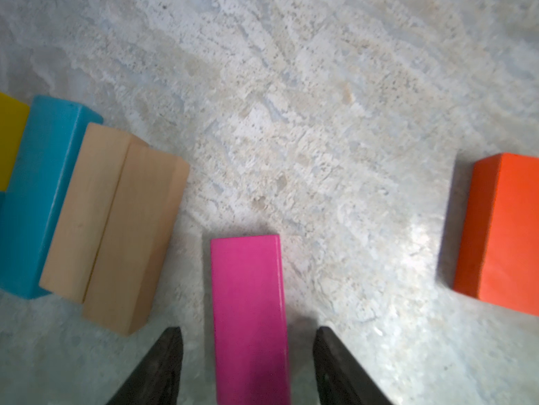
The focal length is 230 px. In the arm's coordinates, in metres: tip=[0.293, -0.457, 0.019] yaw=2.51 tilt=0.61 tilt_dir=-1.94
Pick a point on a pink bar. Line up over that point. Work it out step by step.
Pink bar: at (249, 303)
Where the gripper would land: (245, 337)
Gap right in the image ~ 0.003 m
Gap up in the image ~ 0.015 m
Image right, in the arm's axes = (cos(yaw), sin(yaw)) = (cos(2.51), sin(2.51)) = (-0.807, 0.590)
Image up, in the arm's axes = (-sin(yaw), cos(yaw)) = (-0.590, -0.807)
Move = gap right * image right + gap up * image up = 0.003 * (-0.807, 0.590) + 0.015 * (-0.590, -0.807) = (-0.011, -0.010) m
New position = tip + move = (0.293, -0.457) + (-0.011, -0.010) = (0.282, -0.467) m
Distance to move = sqrt((-0.011)**2 + (-0.010)**2) = 0.015 m
Lined up to begin with (within 0.02 m)? 0.015 < 0.02, so yes
